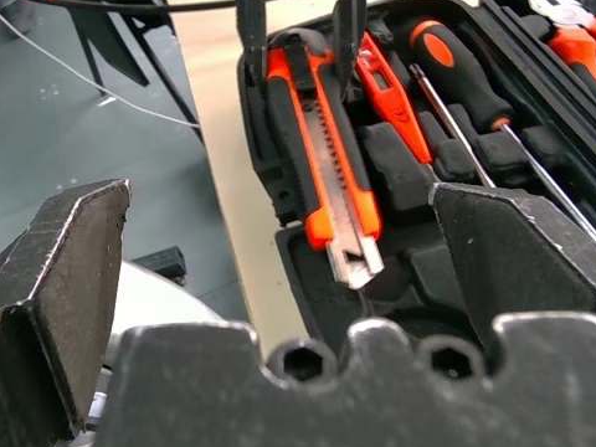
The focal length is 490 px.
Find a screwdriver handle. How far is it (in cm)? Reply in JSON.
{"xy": [443, 56], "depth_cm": 26.3}
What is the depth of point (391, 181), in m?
0.221
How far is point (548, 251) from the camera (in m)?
0.067
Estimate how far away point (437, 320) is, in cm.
18.6
